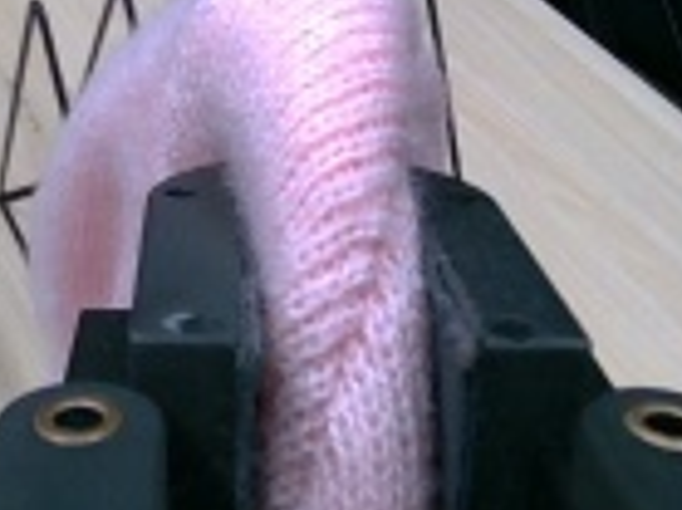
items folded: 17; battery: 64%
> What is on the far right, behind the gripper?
a pale surface with wood grain
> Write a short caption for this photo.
A dark gripper closes around a piece of soft pink knitwear above a pale wood-look surface.
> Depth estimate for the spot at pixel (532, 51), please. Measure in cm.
Approx. 66.7 cm.
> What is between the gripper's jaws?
pink knitted fabric
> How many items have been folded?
17 items
